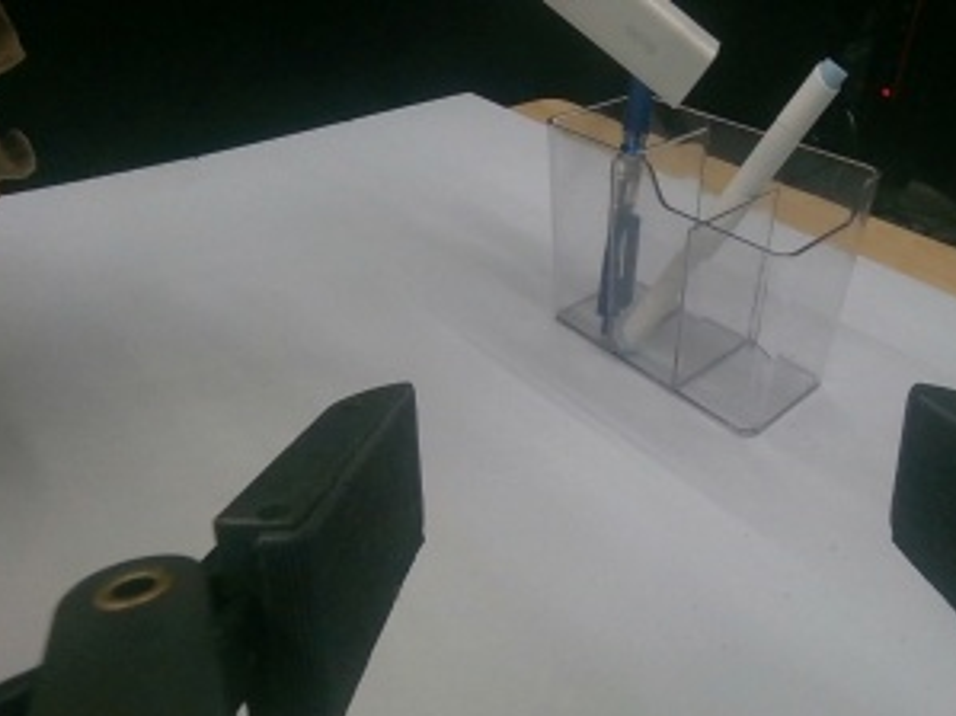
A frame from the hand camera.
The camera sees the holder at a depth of 27.4 cm.
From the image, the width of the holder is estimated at 13.2 cm.
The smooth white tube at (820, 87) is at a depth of 25.9 cm.
